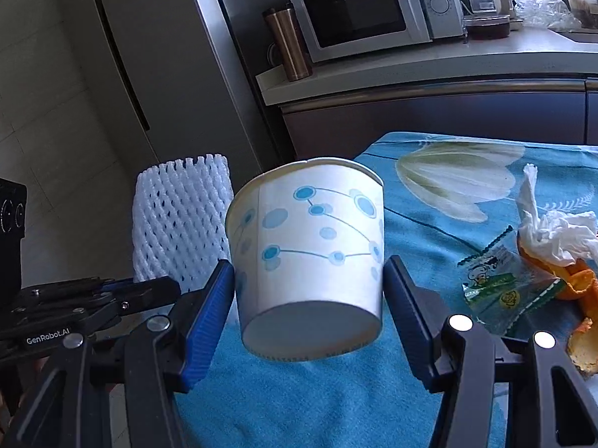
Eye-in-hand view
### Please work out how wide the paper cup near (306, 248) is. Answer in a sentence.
The paper cup near (306, 248) has a width of 5.9 centimeters.

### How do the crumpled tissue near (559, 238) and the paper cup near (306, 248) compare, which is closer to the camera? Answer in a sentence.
Between the crumpled tissue near (559, 238) and the paper cup near (306, 248), the one closer to the camera is the paper cup.

